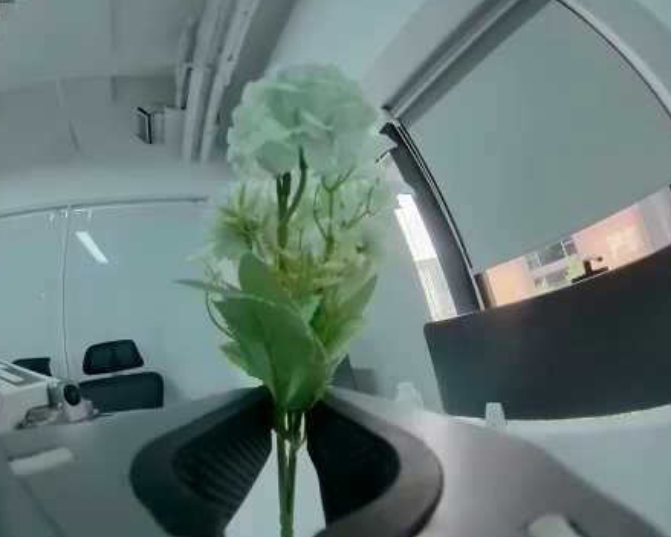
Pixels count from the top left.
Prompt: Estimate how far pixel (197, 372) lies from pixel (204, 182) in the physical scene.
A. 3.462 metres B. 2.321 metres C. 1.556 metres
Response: C

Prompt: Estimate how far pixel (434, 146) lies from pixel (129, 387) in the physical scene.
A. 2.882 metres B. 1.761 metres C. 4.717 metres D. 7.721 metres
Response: B

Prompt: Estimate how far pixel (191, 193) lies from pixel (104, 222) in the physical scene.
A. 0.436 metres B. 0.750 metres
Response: B

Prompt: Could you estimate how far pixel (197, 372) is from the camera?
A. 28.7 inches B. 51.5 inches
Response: B

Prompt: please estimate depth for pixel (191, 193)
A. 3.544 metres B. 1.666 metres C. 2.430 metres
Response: B

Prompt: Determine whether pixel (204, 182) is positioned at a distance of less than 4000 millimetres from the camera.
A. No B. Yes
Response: B

